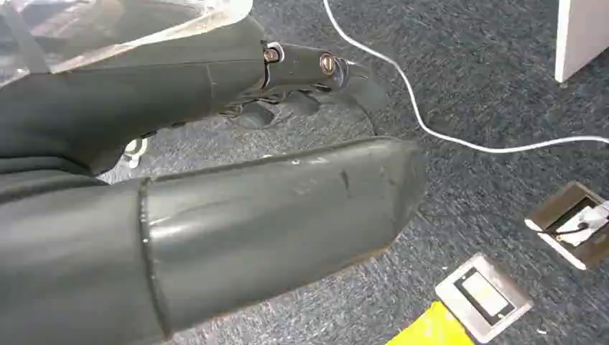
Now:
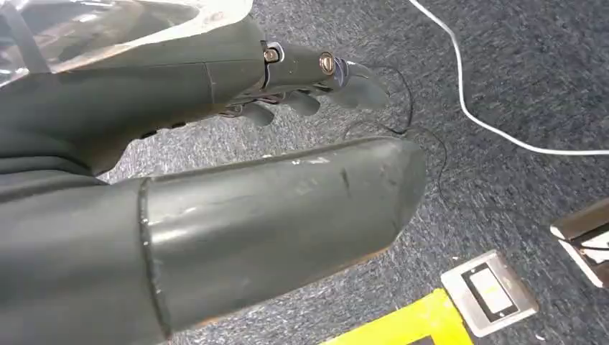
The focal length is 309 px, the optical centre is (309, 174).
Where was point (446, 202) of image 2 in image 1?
[425, 215]
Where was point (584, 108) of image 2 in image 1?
[527, 106]
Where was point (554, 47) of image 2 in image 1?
[488, 57]
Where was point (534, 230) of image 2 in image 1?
[511, 226]
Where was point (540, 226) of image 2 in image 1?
[515, 221]
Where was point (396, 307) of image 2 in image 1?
[398, 330]
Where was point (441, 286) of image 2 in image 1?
[437, 299]
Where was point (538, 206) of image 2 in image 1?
[510, 203]
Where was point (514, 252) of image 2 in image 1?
[498, 251]
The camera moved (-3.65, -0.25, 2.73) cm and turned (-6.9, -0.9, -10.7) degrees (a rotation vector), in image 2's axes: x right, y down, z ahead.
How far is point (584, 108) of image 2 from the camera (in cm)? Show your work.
In image 1: (527, 106)
Lens distortion: small
Corrected for the turn = (527, 106) rotated by (6.9, 0.9, 10.7) degrees = (553, 109)
Disparity in x = 553 - 584 = -31 px
Pixels from centre = 553 - 309 = 244 px
Depth = (focal length * move right - pixels from centre * move ahead) / disparity = (309 * (-3.65) - 244 * 2.73) / (-31) = (-1127.85 - 666.12) / (-31) = -1793.97 / (-31) = 57.9 cm
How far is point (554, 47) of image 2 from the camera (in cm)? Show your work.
In image 1: (488, 57)
Lens distortion: small
Corrected for the turn = (488, 57) rotated by (6.9, 0.9, 10.7) degrees = (527, 50)
Disparity in x = 527 - 554 = -27 px
Pixels from centre = 527 - 309 = 218 px
Depth = (focal length * move right - pixels from centre * move ahead) / disparity = (309 * (-3.65) - 218 * 2.73) / (-27) = (-1127.85 - 595.14) / (-27) = -1722.99 / (-27) = 63.8 cm
